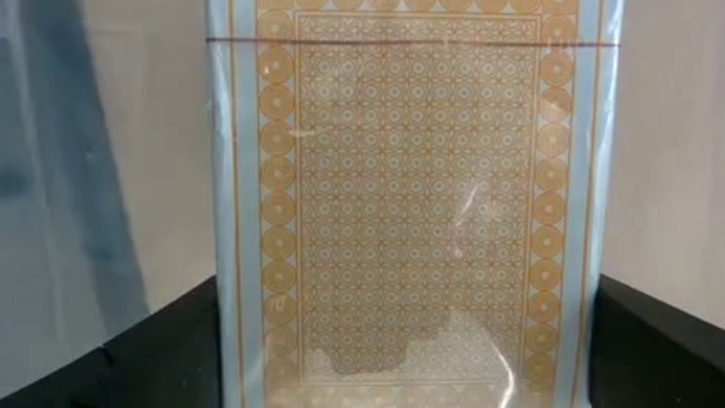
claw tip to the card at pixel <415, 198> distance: 29 mm
